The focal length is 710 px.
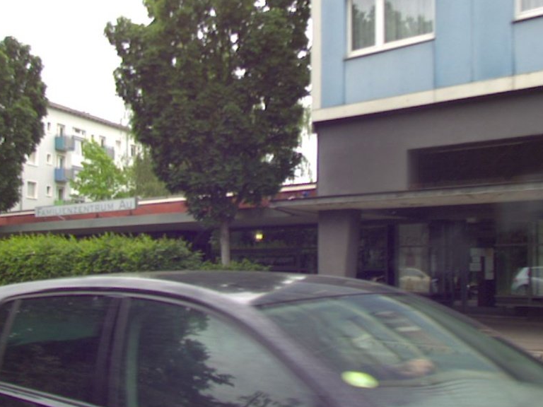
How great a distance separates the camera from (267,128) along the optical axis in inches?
746

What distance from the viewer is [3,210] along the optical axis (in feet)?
91.2

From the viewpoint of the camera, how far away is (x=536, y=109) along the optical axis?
13.6 metres

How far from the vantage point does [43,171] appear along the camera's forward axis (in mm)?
60182

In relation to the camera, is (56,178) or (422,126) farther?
(56,178)

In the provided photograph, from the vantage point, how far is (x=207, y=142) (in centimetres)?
1869

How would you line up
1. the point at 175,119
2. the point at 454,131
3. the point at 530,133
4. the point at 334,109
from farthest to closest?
the point at 175,119, the point at 334,109, the point at 454,131, the point at 530,133

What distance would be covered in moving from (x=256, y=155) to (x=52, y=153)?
151 ft

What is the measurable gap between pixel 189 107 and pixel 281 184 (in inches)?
128

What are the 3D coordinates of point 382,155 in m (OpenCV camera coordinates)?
(2.38, -1.00, 15.53)

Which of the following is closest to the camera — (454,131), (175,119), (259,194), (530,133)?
(530,133)

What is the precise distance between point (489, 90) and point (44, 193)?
5197cm

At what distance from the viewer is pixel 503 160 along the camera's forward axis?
18.3 metres

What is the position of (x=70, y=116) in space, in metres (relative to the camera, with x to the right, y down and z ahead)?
(-18.40, -7.71, 63.78)

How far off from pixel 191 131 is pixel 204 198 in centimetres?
202

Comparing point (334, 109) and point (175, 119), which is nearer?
point (334, 109)

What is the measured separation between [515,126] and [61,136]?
54974 mm

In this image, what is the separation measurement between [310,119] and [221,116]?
389cm

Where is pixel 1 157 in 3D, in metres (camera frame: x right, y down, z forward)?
(-10.45, -1.75, 26.78)

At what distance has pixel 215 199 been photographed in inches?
731

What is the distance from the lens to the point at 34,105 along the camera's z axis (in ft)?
96.1

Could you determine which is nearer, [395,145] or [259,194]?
[395,145]

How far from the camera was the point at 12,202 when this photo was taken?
27.9 meters
